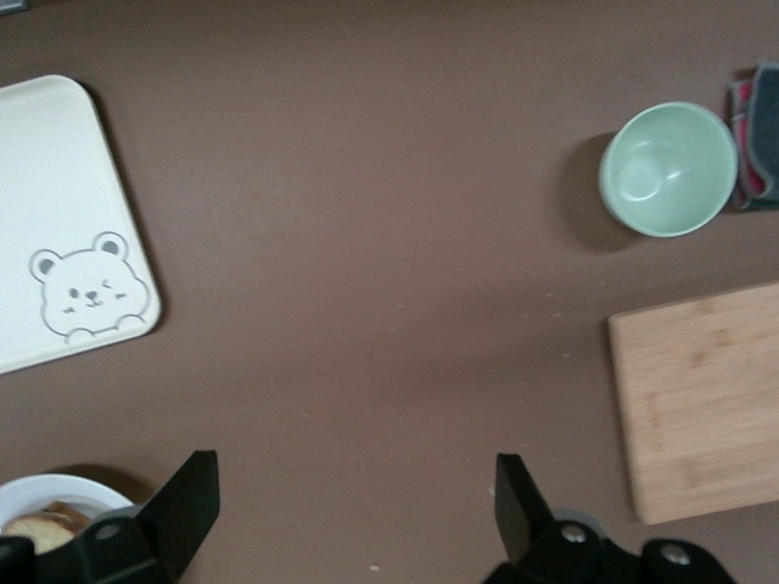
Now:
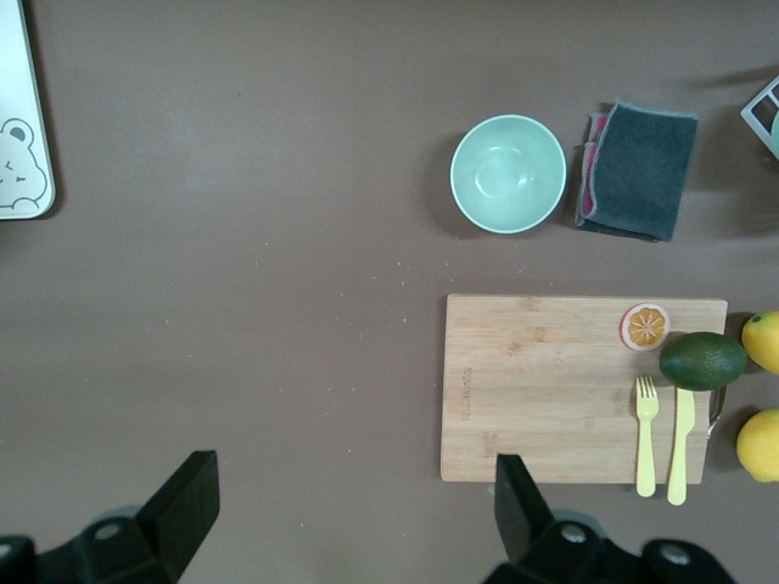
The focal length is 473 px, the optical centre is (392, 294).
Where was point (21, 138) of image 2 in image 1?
[114, 251]
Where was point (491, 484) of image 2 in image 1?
[701, 518]
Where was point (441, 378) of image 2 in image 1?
[619, 410]
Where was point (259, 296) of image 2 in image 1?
[402, 364]
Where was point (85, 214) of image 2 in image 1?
[195, 317]
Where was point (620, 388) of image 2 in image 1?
out of view
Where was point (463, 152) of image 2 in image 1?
[609, 158]
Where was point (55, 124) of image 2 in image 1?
[147, 228]
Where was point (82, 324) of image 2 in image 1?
[211, 438]
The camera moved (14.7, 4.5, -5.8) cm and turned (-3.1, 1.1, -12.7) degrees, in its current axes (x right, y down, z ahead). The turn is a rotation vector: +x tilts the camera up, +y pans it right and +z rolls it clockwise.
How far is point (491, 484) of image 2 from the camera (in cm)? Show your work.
Match in image 1: (701, 518)
Lens distortion: small
Corrected for the turn = (701, 518) rotated by (3.1, -1.1, 12.7) degrees = (629, 544)
Disparity in x = 629 - 491 = 138 px
Pixels from centre = 629 - 392 = 237 px
Depth = (focal length · move right - pixels from centre · move ahead) / disparity = (473 · 14.7 - 237 · (-5.8)) / 138 = (6953.1 - (-1374.6)) / 138 = 8327.7 / 138 = 60.3 cm
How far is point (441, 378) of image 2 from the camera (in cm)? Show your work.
Match in image 1: (619, 410)
Lens distortion: small
Corrected for the turn = (619, 410) rotated by (3.1, -1.1, 12.7) degrees = (577, 427)
Disparity in x = 577 - 441 = 136 px
Pixels from centre = 577 - 392 = 185 px
Depth = (focal length · move right - pixels from centre · move ahead) / disparity = (473 · 14.7 - 185 · (-5.8)) / 136 = (6953.1 - (-1073)) / 136 = 8026.1 / 136 = 59.0 cm
